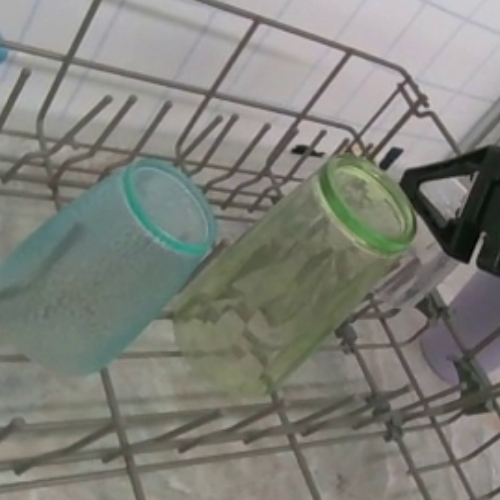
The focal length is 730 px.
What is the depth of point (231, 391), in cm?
42.7
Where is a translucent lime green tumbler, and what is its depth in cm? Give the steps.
Location: (263, 305)
Opposite edges: (197, 372), (389, 180)
Apparent size = sqrt((389 - 197)^2 + (372 - 180)^2) = 272 px
Real size ≈ 15.4 cm
Distance from the camera = focal length * real size / apparent size = 730 * 15.4 / 272 = 41.3 cm
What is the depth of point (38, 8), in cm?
52.0
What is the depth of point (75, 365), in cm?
36.2
